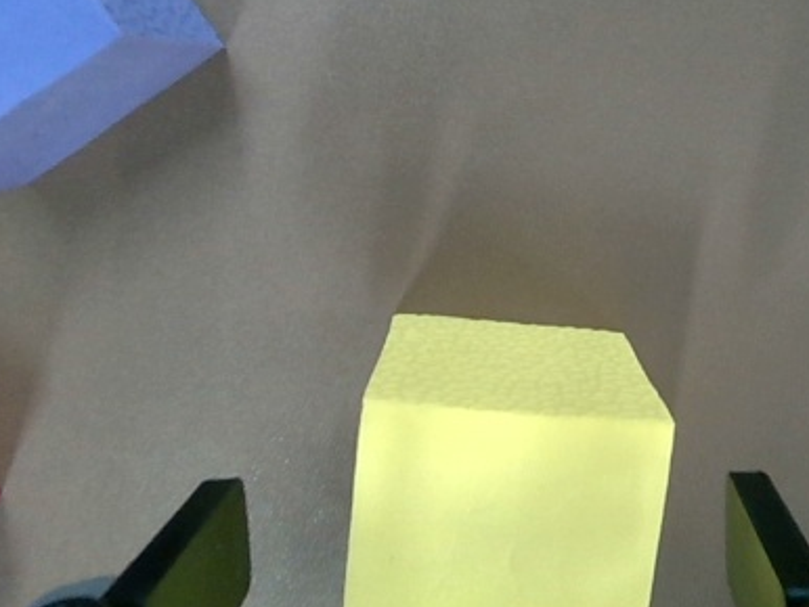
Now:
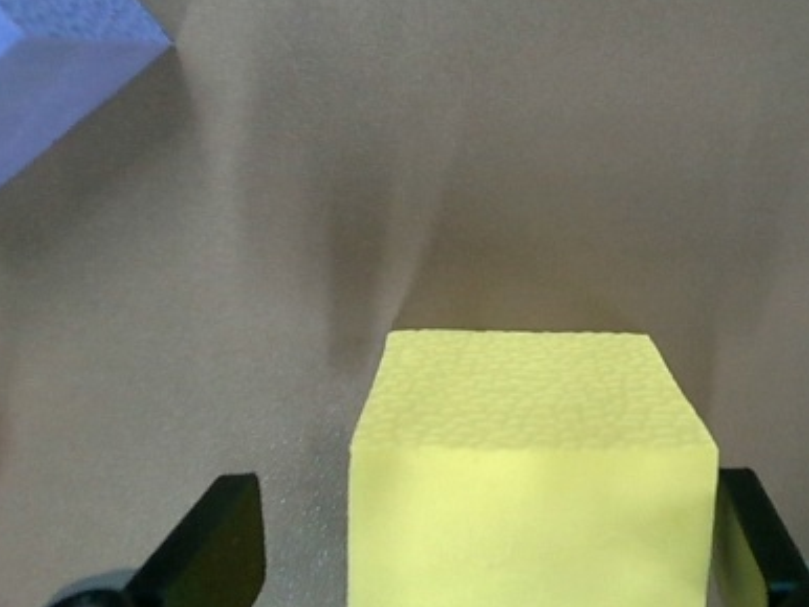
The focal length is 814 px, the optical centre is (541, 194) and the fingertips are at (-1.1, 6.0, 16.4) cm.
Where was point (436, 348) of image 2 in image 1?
[436, 330]
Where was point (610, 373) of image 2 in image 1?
[588, 360]
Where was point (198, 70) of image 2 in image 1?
[244, 71]
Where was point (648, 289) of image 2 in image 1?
[628, 292]
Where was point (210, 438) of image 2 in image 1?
[227, 399]
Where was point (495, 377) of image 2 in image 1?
[487, 356]
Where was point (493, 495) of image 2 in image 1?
[481, 451]
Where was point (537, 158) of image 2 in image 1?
[537, 168]
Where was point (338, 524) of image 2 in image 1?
[334, 485]
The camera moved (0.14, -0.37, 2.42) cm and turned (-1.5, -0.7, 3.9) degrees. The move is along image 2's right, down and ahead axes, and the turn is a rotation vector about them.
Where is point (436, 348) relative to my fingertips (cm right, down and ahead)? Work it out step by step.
In image 1: (436, 330)
Lens distortion: small
With the camera's turn undone = (436, 330) rotated by (1.5, 0.7, -3.9) degrees = (455, 314)
Shift in y = 314 - 348 = -34 px
Pixels from centre = 314 - 194 = 120 px
Depth = (focal length * move down - pixels from centre * move ahead) / shift = (814 * (-0.37) - 120 * 2.42) / (-34) = (-301.18 - 290.4) / (-34) = -591.58 / (-34) = 17.4 cm
Right of the camera = (x - centre x) * depth / focal length = (436 - 541) * 17.4 / 814 = -2.2 cm
Down from the camera = (y - centre y) * depth / focal length = (348 - 194) * 17.4 / 814 = 3.3 cm
From the fingertips = (right, down, depth) - fingertips = (-2.2, 3.3, 17.4) - (-1.1, 6.0, 16.4) = (-1.1, -2.7, 1.0) cm
Between the fingers? no
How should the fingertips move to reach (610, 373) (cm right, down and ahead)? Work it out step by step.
In image 1: (588, 360)
Lens distortion: small
With the camera's turn undone = (588, 360) rotated by (1.5, 0.7, -3.9) degrees = (608, 334)
Shift in y = 334 - 373 = -39 px
Pixels from centre = 334 - 194 = 140 px
Depth = (focal length * move down - pixels from centre * move ahead) / shift = (814 * (-0.37) - 140 * 2.42) / (-39) = (-301.18 - 338.8) / (-39) = -639.98 / (-39) = 16.4 cm
Right of the camera = (x - centre x) * depth / focal length = (610 - 541) * 16.4 / 814 = 1.4 cm
Down from the camera = (y - centre y) * depth / focal length = (373 - 194) * 16.4 / 814 = 3.6 cm
From the fingertips = (right, down, depth) - fingertips = (1.4, 3.6, 16.4) - (-1.1, 6.0, 16.4) = (2.5, -2.4, 0.0) cm
Between the fingers? no
